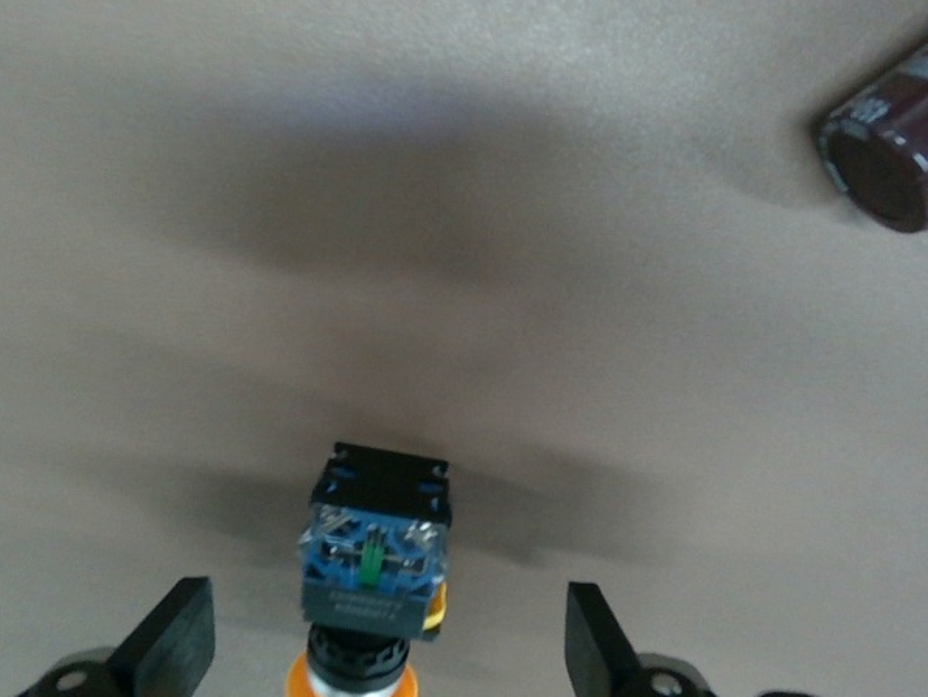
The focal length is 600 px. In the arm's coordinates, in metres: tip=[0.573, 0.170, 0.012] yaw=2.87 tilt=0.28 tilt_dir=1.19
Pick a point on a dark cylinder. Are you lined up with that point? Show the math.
Dark cylinder: pixel (874, 139)
Spot straight below the gripper: (394, 594)
Offset right in the picture ~ 0.096 m
Offset up in the picture ~ 0.115 m
Picture right, in the arm's axes = (cos(yaw), sin(yaw)) = (cos(2.87), sin(2.87)) = (-0.963, 0.268)
Picture up, in the arm's axes = (-sin(yaw), cos(yaw)) = (-0.268, -0.963)
Move = offset right * picture right + offset up * picture up = 0.096 * (-0.963, 0.268) + 0.115 * (-0.268, -0.963) = (-0.123, -0.085) m
Target = tip + move = (0.573, 0.170) + (-0.123, -0.085) = (0.450, 0.085) m
Distance to move = sqrt((-0.123)**2 + (-0.085)**2) = 0.150 m
Lined up (within 0.02 m)? 0.150 >= 0.02, so no
